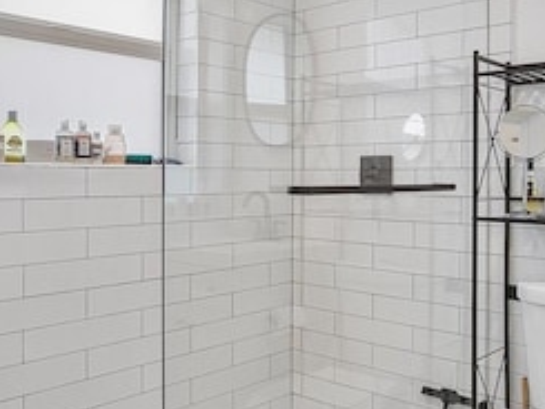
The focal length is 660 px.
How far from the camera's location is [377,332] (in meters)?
2.27

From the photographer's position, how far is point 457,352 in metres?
2.34

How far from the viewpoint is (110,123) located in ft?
8.62

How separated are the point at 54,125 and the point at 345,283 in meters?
1.20

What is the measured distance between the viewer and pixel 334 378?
2.18 metres

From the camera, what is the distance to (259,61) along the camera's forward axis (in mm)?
1816

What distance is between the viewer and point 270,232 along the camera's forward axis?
6.27 feet

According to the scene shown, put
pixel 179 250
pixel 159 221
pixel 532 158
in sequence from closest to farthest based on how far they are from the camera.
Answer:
pixel 179 250
pixel 532 158
pixel 159 221

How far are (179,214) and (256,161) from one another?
27 centimetres

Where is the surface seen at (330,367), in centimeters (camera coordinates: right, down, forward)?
(20, 53, 216)

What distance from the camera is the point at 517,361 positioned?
229cm

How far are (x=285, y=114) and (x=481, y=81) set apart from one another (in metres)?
0.87

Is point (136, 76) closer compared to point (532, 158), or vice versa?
point (532, 158)

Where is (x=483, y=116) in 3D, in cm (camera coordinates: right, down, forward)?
(78, -32, 231)

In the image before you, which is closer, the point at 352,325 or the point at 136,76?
the point at 352,325

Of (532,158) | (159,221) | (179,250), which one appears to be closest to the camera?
(179,250)

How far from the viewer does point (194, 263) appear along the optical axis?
5.80ft

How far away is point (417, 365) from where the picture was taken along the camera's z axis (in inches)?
91.8

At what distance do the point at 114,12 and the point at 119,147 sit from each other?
53 cm

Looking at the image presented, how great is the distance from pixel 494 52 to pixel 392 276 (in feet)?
2.98

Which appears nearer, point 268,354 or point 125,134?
point 268,354

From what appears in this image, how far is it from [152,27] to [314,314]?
1.33 m

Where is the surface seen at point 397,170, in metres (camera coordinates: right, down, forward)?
(0.44, -0.12, 2.21)
